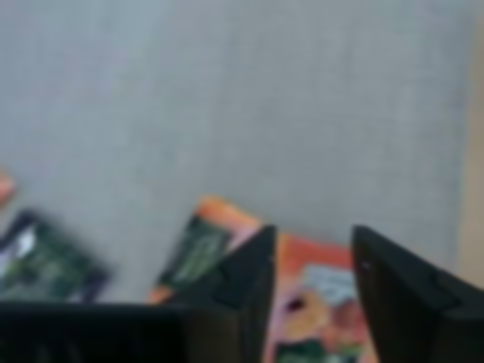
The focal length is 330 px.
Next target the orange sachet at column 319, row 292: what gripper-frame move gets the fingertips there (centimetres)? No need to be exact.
right 1, down 7, forward 6
